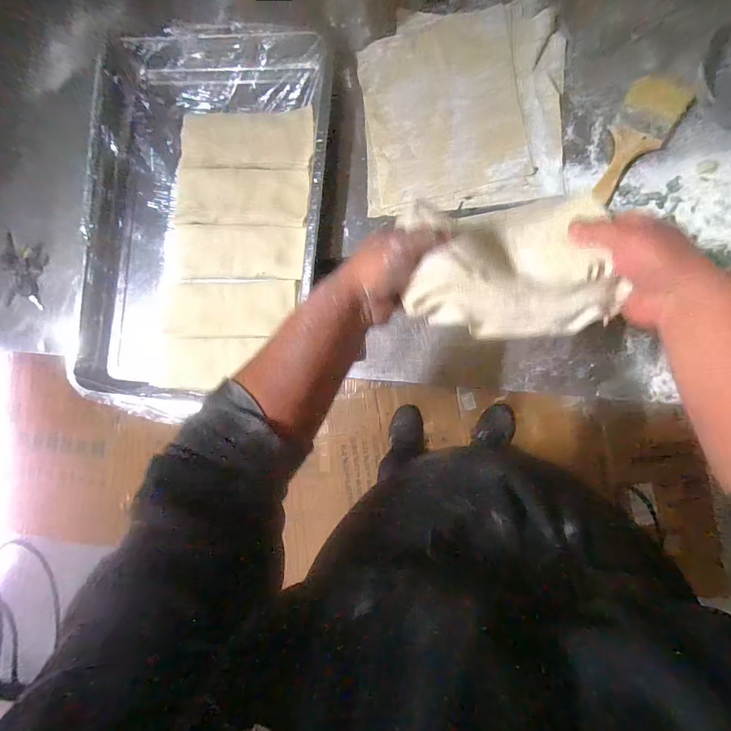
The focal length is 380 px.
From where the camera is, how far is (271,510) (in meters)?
0.315

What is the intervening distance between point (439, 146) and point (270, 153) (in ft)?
0.892

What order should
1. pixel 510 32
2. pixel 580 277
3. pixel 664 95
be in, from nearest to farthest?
pixel 580 277 → pixel 664 95 → pixel 510 32

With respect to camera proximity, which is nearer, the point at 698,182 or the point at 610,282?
the point at 610,282

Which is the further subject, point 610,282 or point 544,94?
point 544,94

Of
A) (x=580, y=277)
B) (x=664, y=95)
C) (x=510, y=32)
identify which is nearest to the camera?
(x=580, y=277)

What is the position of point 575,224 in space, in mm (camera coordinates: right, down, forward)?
(198, -133, 362)

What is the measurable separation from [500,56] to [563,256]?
1.386ft

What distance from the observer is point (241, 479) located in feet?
0.972

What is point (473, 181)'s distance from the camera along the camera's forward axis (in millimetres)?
587

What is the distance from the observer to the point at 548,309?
35.6 centimetres

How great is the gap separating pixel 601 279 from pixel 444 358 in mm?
263

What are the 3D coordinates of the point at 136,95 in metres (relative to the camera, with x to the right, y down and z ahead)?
(-0.382, -0.450, 0.641)

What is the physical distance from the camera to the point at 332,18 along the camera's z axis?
0.563 m

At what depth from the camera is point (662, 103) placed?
527 mm

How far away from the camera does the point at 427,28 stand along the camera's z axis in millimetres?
604

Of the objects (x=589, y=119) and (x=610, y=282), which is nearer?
(x=610, y=282)

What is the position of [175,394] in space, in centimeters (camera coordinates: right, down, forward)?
(-30.2, 4.5, 61.2)

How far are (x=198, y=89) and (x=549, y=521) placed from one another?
81.0 cm

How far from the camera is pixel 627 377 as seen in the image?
1.754 feet

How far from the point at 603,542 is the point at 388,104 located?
65.5cm

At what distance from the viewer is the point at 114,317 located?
66.0 centimetres

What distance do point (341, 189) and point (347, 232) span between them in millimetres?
67
